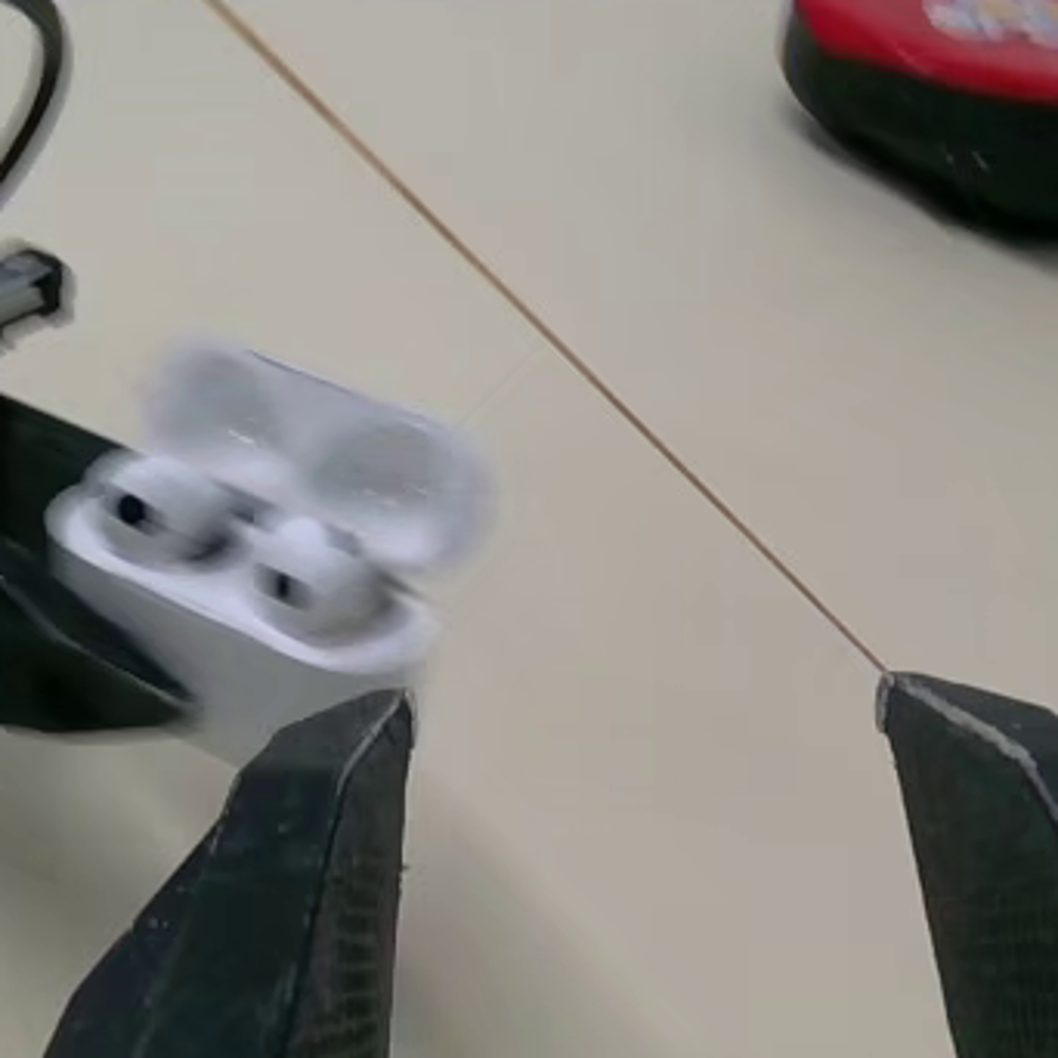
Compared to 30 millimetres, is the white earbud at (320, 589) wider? No.
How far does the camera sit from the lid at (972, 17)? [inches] 21.9 inches.
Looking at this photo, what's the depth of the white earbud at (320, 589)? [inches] 5.9 inches.
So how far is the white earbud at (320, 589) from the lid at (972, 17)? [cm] 53.8 centimetres.
